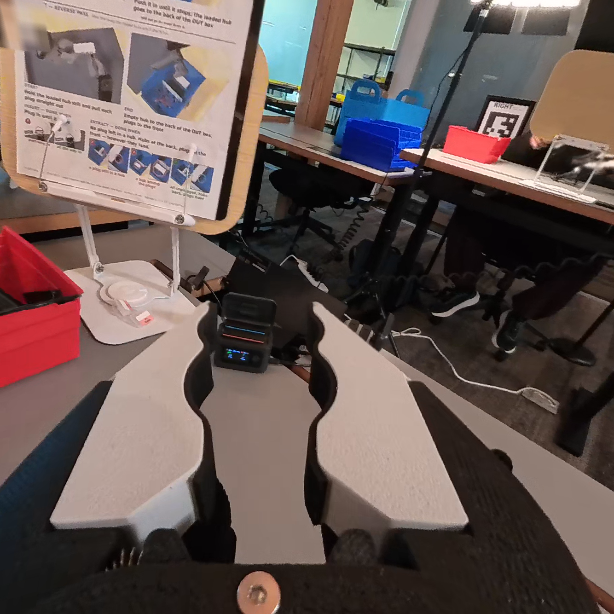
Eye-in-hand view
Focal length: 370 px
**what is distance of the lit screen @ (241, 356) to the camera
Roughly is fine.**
Depth: 49 centimeters.

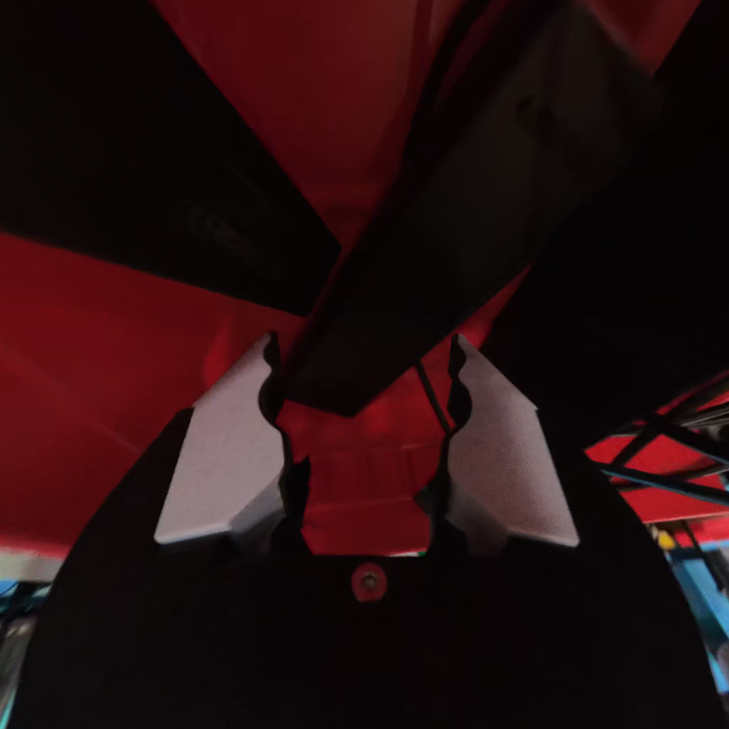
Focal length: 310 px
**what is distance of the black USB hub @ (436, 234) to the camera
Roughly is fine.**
Depth: 9 centimeters.

